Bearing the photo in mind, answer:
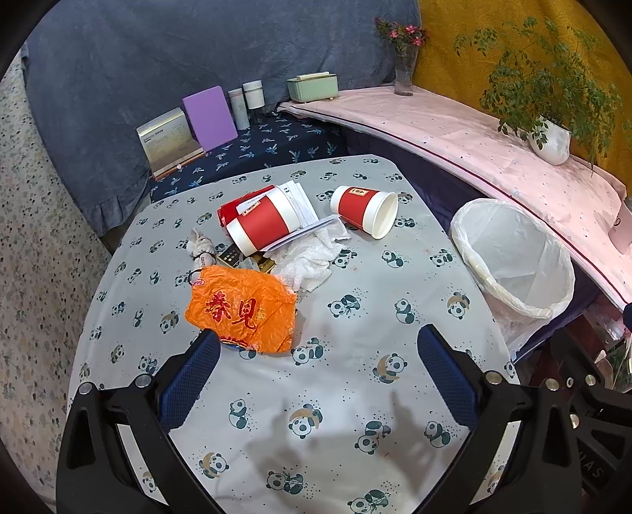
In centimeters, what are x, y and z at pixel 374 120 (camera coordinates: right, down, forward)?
(16.5, -38.8, 60.3)

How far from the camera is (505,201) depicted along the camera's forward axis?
0.36 meters

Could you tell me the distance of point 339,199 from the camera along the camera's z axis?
35.7 centimetres

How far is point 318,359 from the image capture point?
0.24m

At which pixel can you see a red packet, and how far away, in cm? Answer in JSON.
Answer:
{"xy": [232, 205], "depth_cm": 34.3}

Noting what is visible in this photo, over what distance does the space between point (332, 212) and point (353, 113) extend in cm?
48.0

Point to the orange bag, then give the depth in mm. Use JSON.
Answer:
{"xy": [243, 306], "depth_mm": 258}

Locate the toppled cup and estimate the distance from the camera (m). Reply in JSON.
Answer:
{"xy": [265, 226], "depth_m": 0.298}

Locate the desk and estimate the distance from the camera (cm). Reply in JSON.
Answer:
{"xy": [355, 395], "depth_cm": 21.4}

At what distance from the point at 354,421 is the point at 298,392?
0.07 meters

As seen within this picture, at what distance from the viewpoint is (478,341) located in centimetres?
22.5

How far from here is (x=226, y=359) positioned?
9.95 inches

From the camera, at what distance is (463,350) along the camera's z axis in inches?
8.75

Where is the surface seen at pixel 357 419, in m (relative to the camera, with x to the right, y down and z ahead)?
(0.039, 0.158, 0.196)

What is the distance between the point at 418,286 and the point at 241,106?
1.00m

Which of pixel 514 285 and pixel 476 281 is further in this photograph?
pixel 514 285

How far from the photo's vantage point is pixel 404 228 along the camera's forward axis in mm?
362

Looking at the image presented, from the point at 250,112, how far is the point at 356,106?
476 millimetres

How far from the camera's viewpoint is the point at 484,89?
694 mm

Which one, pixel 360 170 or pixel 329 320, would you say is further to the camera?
pixel 360 170

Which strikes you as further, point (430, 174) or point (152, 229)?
point (430, 174)
